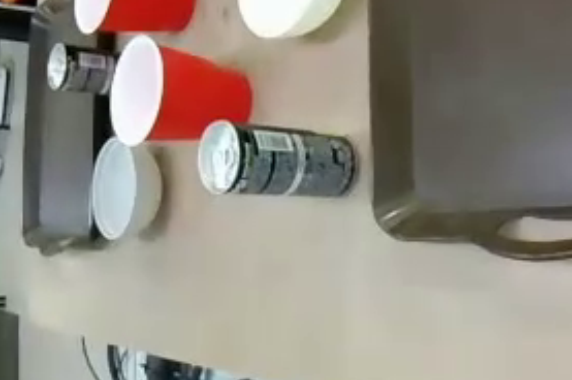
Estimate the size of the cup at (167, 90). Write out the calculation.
Physical size ≈ 12.9 cm
Edges: (112, 90), (250, 90)
Size in pixels = 250 - 112 = 138 px
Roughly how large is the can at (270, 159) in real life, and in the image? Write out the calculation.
Physical size ≈ 12.2 cm
Edges: (198, 157), (353, 162)
Size in pixels = sqrt((353 - 198)^2 + (162 - 157)^2) = 155 px
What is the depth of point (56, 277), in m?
1.089
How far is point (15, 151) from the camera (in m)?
4.019
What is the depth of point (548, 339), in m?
0.436
